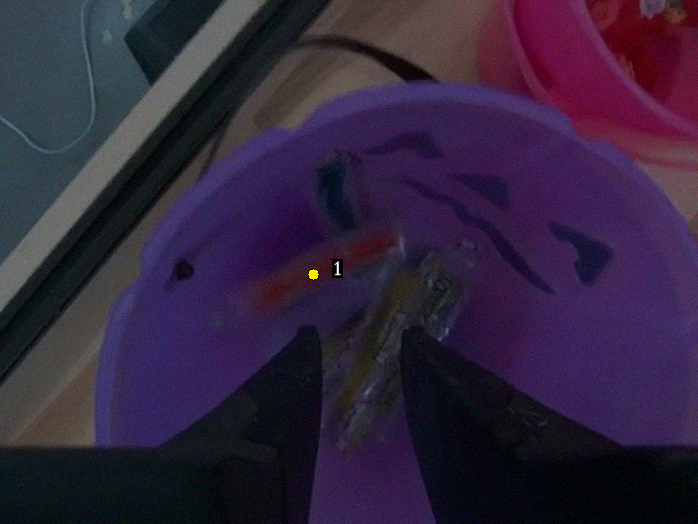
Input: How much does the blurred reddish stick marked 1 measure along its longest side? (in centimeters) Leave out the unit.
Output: 8.3
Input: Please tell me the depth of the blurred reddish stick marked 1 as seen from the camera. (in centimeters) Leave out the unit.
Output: 23.3
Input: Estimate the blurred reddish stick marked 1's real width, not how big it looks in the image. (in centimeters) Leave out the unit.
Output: 1.7
